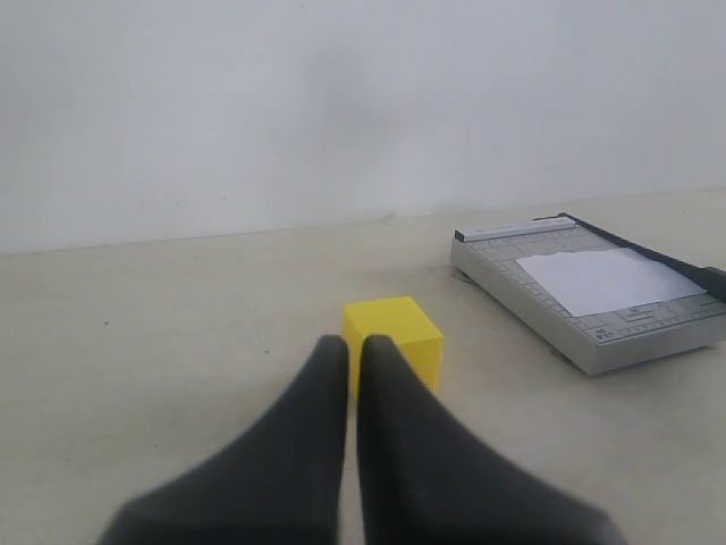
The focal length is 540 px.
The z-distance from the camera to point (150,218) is 64.3 cm.
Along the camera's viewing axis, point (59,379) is 43.9 cm out.
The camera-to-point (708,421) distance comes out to 43.3 cm.
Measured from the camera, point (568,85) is 77.4 cm away.
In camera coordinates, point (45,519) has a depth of 32.8 cm.
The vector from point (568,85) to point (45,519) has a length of 76.5 cm.
